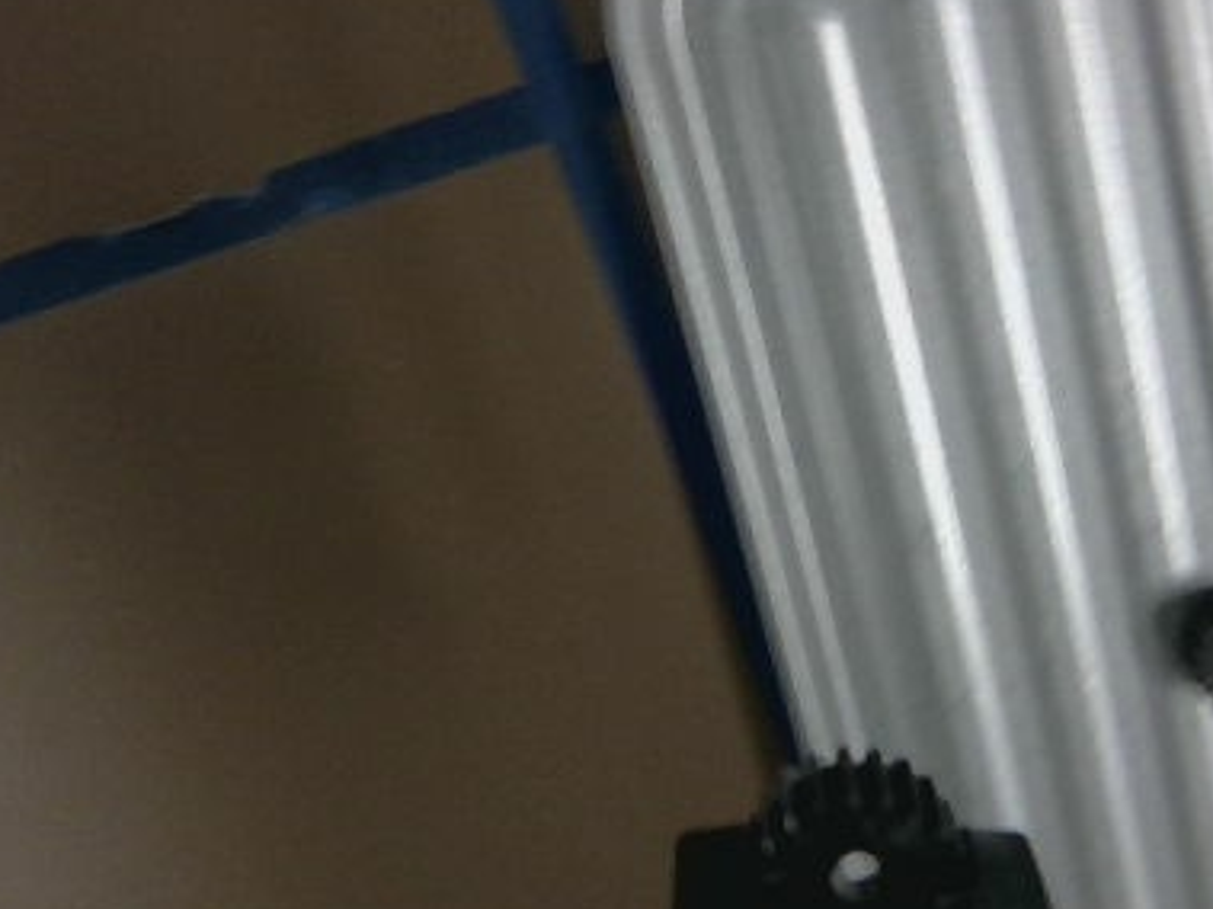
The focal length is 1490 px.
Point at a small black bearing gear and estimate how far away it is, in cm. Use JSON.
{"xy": [859, 846], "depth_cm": 14.9}
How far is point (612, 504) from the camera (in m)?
0.255
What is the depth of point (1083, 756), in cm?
26.6
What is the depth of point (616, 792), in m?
0.268
